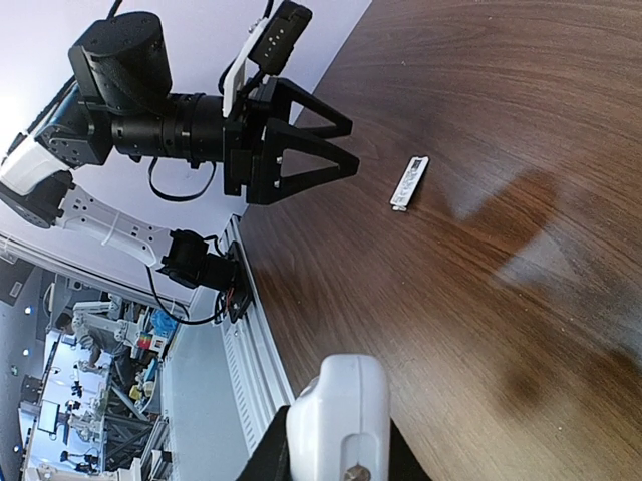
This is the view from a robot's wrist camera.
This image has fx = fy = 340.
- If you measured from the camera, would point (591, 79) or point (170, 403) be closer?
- point (591, 79)
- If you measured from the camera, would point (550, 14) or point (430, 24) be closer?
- point (550, 14)
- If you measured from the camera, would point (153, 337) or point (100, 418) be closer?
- point (153, 337)
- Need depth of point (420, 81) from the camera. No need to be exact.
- 0.37 metres
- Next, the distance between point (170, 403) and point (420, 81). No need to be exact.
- 0.91 metres
